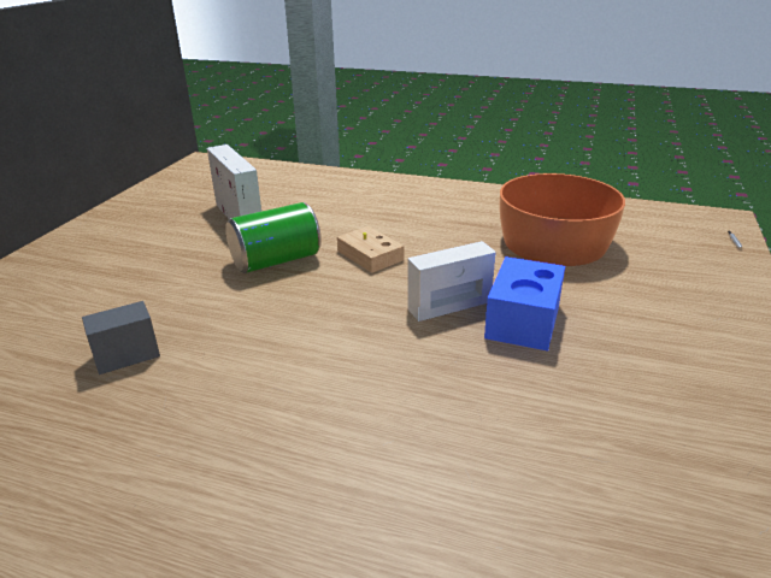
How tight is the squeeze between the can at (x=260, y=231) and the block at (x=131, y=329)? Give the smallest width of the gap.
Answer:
148 millimetres
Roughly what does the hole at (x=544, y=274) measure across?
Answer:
23 millimetres
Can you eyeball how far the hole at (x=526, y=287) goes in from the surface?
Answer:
8 millimetres
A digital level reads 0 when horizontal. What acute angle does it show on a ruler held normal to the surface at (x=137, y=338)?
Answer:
0°
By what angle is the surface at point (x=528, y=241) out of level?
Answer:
79°
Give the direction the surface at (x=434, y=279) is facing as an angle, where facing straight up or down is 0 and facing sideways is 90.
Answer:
90°
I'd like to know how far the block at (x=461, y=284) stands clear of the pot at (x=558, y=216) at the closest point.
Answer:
99 millimetres
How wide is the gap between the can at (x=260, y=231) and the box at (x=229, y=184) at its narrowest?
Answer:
63 millimetres
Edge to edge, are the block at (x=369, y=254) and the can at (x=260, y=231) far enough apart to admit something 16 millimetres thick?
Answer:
yep
